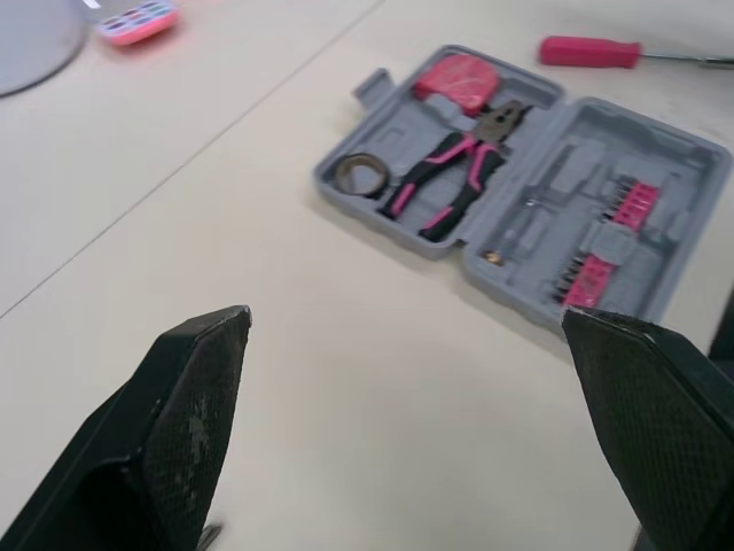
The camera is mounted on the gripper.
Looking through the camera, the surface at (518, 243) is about 30 cm away.
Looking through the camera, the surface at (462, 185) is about 33 cm away.
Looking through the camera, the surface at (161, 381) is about 6 cm away.
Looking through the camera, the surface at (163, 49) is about 45 cm away.
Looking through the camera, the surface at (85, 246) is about 33 cm away.
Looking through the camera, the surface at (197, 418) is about 7 cm away.
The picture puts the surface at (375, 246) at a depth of 32 cm.
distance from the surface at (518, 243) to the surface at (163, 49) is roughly 39 cm
